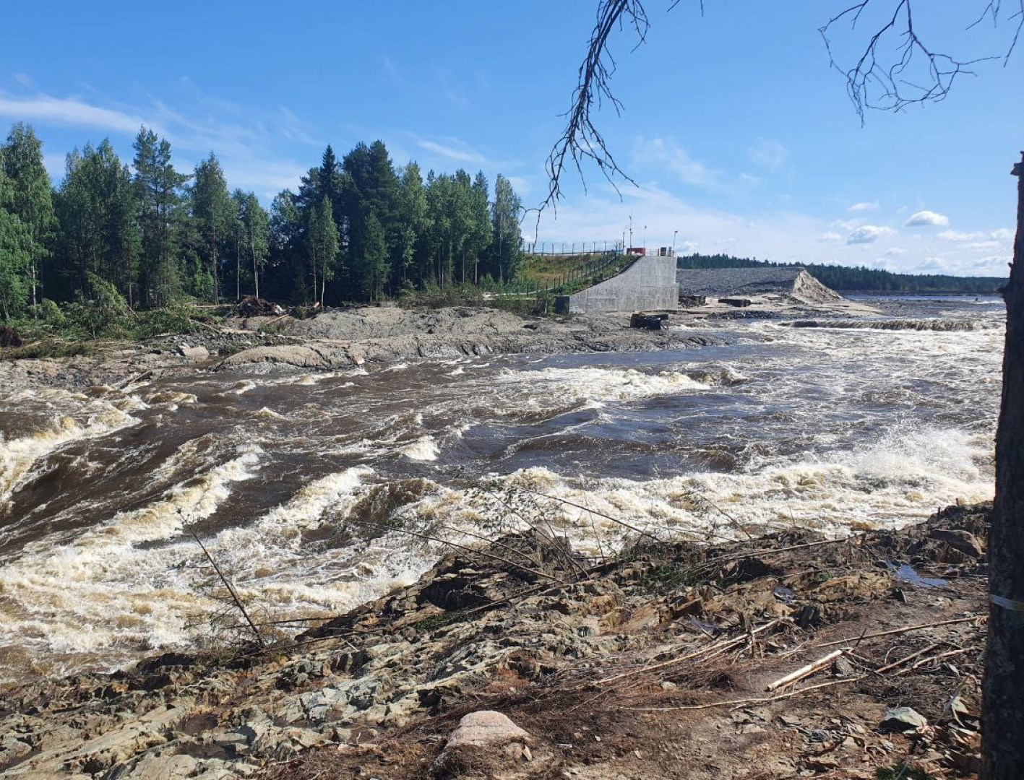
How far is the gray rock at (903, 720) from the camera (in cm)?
314.6
